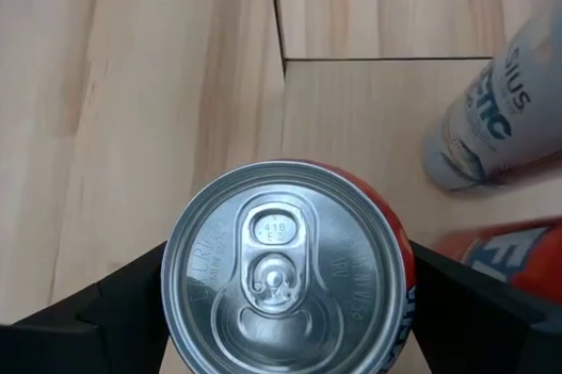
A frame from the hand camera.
To place the white can located at (492, 117) at the orange-red canned beverage located at (283, 279), the robot would have to move it horizontally to the left in the image.
The correct sideways move for the gripper to line up with the red-and-blue can located at (549, 256) is to the right.
In image terms, the vertical direction the orange-red canned beverage located at (283, 279) must move to reach the white can located at (492, 117) is up.
Pushing the orange-red canned beverage located at (283, 279) to the white can located at (492, 117) moves it, in depth from the camera, farther
The answer for where the red-and-blue can located at (549, 256) is vertically in the image relative to the white can located at (492, 117) is down.
